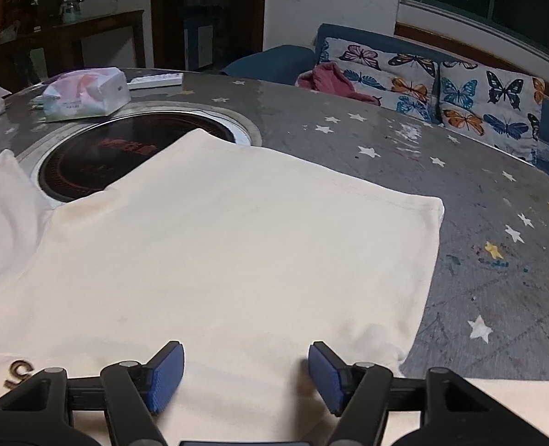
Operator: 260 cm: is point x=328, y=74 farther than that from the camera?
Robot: No
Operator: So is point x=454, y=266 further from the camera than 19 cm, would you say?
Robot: Yes
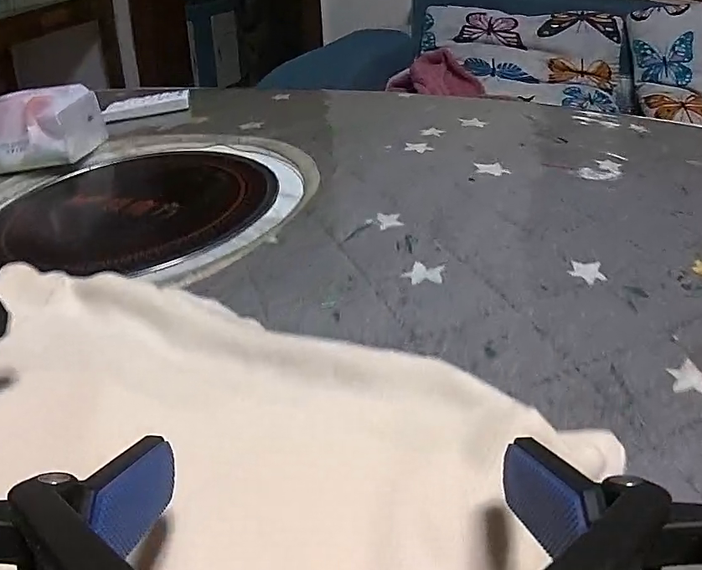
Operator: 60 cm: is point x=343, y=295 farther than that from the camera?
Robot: No
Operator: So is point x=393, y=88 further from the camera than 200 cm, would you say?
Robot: No
